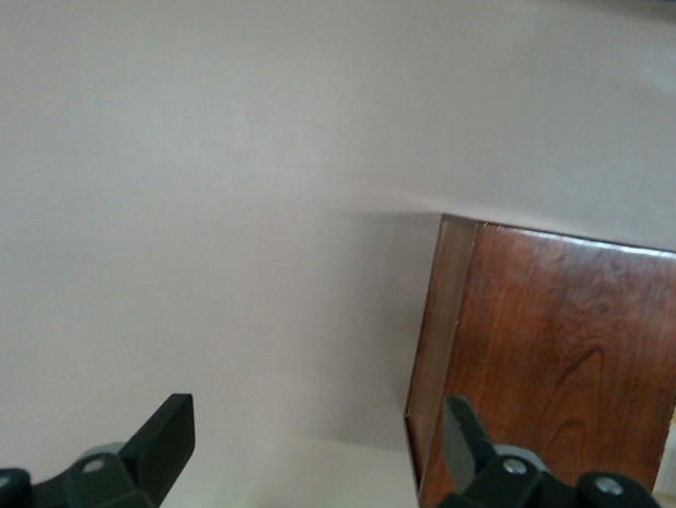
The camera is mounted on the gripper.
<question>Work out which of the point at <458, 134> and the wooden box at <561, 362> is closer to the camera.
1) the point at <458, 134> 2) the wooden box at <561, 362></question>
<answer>2) the wooden box at <561, 362></answer>
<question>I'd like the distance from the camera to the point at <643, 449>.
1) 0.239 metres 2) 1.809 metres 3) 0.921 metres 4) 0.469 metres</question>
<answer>4) 0.469 metres</answer>
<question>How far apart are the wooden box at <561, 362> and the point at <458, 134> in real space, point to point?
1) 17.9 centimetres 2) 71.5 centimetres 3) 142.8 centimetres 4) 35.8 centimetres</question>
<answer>4) 35.8 centimetres</answer>
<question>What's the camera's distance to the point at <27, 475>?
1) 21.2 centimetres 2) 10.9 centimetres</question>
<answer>2) 10.9 centimetres</answer>
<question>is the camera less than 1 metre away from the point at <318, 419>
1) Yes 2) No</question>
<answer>1) Yes</answer>
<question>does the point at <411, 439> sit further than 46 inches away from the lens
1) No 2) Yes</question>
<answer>1) No</answer>
